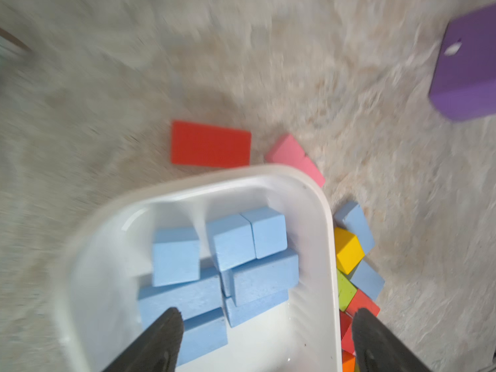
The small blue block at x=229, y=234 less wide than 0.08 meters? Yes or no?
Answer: Yes
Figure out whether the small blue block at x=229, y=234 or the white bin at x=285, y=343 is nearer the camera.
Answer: small blue block
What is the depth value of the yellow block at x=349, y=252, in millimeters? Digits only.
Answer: 225
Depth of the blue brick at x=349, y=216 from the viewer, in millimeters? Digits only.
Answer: 234
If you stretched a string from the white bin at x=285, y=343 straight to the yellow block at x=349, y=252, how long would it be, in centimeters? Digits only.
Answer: 11.6
